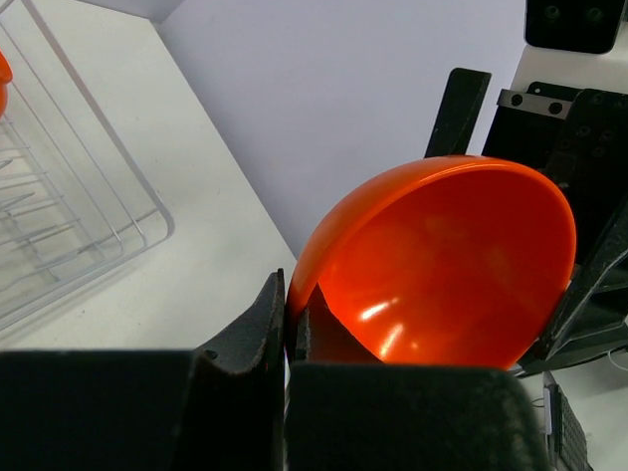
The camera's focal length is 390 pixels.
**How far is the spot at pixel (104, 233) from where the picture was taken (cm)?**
Estimated at 47.0cm.

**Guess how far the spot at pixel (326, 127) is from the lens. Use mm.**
Roughly 783mm.

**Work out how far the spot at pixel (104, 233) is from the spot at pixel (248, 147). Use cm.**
42.8cm

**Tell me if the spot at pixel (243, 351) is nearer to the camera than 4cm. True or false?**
False

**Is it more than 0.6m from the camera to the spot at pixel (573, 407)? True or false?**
True

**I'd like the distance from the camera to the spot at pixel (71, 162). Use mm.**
Its depth is about 471mm.

